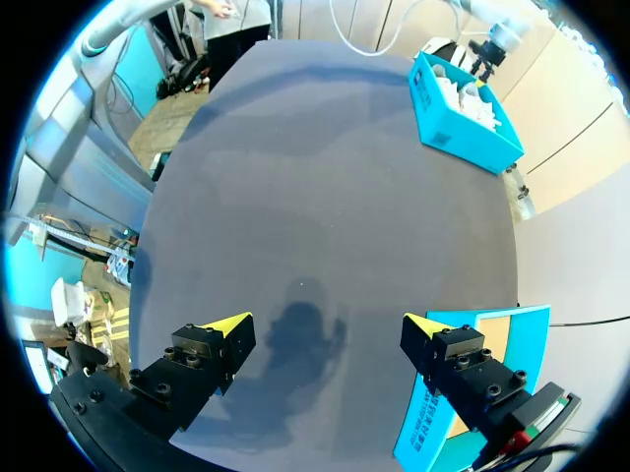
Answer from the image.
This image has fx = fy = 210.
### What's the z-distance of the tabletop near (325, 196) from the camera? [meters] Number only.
0.393

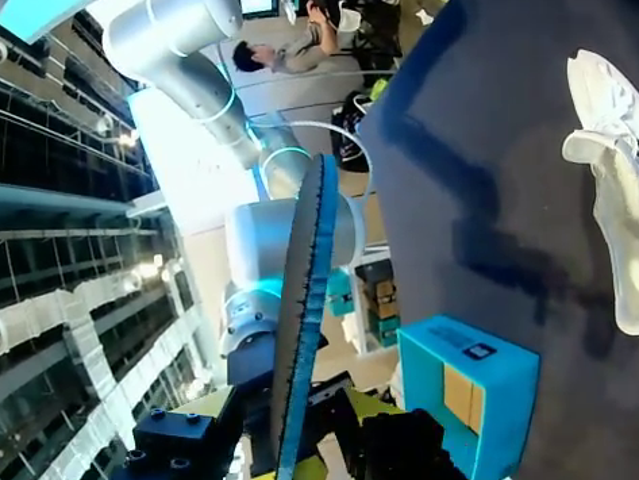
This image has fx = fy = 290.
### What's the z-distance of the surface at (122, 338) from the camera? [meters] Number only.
3.935

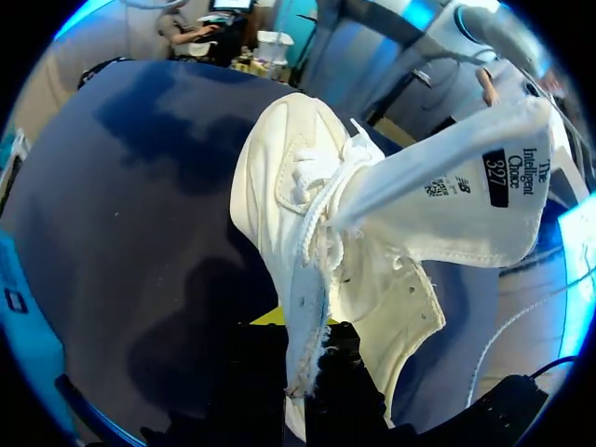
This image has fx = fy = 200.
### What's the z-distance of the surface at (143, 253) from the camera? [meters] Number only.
0.183

